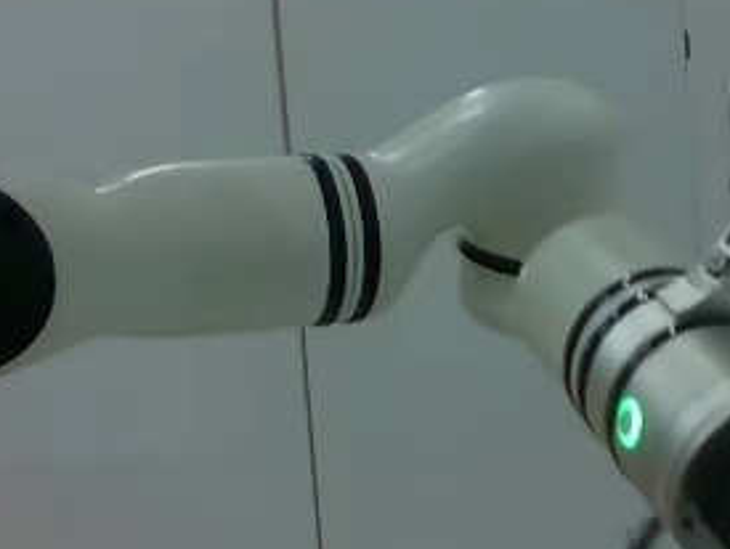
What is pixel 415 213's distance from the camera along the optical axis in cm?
62.1

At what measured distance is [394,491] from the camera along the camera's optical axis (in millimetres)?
1266

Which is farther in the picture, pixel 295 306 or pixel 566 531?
pixel 566 531

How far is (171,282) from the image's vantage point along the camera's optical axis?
574 millimetres

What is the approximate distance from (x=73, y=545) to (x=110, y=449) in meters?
0.09

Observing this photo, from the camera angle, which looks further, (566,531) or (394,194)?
(566,531)

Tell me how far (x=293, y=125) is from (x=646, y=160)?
26.4 centimetres

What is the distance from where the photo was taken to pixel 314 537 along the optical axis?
1.29 m

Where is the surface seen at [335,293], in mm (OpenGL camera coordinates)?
(-11, -7, -609)

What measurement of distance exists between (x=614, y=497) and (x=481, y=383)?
0.14 meters

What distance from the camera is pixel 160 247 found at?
0.57 m

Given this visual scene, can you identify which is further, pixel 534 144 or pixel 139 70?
pixel 139 70

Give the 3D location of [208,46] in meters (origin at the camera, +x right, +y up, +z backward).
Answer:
(-0.116, 0.170, -1.215)

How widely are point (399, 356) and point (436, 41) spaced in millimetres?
242

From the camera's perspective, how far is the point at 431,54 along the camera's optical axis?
1.18m

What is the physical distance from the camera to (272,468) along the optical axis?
1.28 metres

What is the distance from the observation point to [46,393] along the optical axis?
4.312 feet

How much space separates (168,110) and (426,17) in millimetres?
208

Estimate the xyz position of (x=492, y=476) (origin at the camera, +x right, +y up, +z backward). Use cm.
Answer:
(9.9, -15.8, -124.5)

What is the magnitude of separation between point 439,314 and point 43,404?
336mm

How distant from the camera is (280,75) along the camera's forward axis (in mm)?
1208
